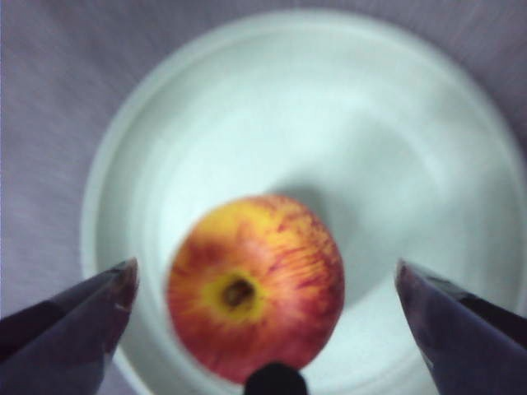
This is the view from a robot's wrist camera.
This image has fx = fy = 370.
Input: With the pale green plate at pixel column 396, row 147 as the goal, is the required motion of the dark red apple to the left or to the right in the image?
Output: right
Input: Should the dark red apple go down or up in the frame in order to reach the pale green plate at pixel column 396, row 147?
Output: up
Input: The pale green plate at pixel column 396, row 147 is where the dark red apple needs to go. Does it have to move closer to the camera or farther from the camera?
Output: farther
